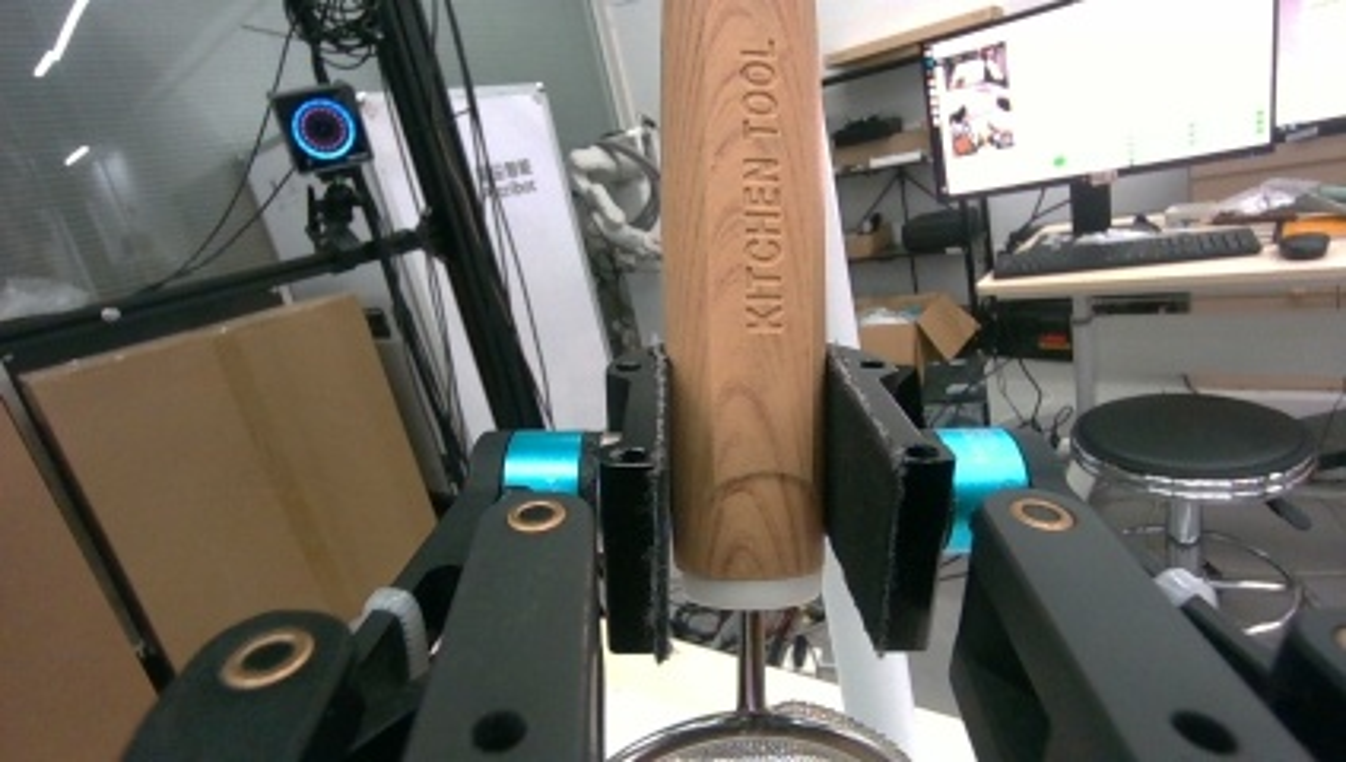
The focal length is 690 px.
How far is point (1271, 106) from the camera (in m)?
1.27
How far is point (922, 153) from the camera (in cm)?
280.3
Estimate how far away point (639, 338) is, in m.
3.32
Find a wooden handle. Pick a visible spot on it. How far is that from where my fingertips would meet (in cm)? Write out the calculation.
Where the fingertips would meet: pixel (726, 433), depth ~ 11.2 cm
Wooden handle: pixel (741, 42), depth ~ 9.9 cm
Ahead = object depth - fingertip depth = 9.9 - 11.2 = -1.3 cm
Right of the fingertips ~ 0.1 cm
Down from the fingertips ~ -5.7 cm
Total distance = sqrt(ahead**2 + right**2 + down**2) = sqrt((-1.3)**2 + 0.1**2 + (-5.7)**2) = 5.8 cm
